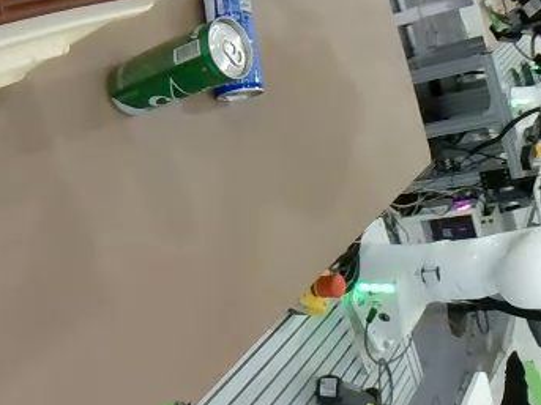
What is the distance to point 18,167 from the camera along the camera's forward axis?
0.430m

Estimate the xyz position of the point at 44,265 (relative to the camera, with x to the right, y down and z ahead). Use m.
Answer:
(-0.183, 0.048, 0.439)

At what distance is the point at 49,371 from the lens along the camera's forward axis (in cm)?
42.6

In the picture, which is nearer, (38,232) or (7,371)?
(7,371)

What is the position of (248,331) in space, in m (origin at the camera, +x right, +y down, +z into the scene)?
(-0.026, 0.143, 0.626)

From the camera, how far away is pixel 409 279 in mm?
1002

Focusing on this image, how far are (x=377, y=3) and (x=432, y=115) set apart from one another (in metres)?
1.924

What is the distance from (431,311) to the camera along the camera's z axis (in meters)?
3.126

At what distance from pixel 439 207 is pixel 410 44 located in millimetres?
1062

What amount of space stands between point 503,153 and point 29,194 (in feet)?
8.087

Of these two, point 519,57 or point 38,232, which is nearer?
point 38,232

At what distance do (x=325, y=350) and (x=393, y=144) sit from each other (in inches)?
15.06

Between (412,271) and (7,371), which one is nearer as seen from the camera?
(7,371)

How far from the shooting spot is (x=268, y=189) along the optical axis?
685 mm

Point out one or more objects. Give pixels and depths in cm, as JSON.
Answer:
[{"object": "green can", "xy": [180, 68], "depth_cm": 45.2}]

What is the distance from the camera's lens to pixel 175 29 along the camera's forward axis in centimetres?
59.0

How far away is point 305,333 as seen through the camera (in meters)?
0.938

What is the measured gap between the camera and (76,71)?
0.484 metres
